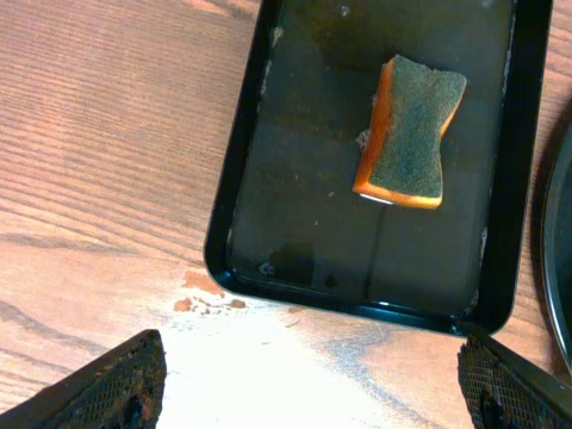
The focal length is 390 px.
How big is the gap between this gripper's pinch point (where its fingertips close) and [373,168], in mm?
165

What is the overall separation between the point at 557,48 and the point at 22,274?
415 mm

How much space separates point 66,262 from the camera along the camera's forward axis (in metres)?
0.27

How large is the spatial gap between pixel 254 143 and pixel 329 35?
9.7 cm

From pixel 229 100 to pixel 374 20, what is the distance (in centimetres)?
12.1

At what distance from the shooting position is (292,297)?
25.3 cm

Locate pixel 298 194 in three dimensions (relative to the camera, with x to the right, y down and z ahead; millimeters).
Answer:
(9, -13, 266)

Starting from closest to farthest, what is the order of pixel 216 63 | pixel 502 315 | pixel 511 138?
1. pixel 502 315
2. pixel 511 138
3. pixel 216 63

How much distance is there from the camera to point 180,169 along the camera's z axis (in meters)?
0.27

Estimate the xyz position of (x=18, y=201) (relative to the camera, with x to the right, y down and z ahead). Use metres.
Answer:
(-0.179, -0.008, 0.271)

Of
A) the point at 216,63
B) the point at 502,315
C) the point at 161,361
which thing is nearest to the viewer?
the point at 161,361

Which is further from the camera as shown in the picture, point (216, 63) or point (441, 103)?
point (216, 63)

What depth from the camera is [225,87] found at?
278mm

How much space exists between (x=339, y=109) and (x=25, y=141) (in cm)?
21.6

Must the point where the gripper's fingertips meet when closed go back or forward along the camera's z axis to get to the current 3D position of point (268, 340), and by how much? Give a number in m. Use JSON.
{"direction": "forward", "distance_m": 0.164}

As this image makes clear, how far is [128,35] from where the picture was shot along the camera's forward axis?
0.28m

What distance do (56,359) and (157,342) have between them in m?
0.21

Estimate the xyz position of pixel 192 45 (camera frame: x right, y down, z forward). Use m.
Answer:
(-0.067, -0.121, 0.281)

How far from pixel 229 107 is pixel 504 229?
204 millimetres

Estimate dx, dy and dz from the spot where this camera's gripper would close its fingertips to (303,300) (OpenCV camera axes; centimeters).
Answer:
(0.6, 2.2, 15.7)

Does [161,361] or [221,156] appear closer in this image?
[161,361]

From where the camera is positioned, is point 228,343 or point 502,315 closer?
point 502,315

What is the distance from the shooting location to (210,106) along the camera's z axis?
0.28 meters

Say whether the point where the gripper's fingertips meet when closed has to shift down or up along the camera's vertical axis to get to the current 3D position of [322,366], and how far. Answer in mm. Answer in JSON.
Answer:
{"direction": "down", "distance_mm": 67}

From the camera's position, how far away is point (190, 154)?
0.896ft

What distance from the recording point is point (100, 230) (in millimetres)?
268

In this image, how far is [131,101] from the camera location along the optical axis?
0.28m
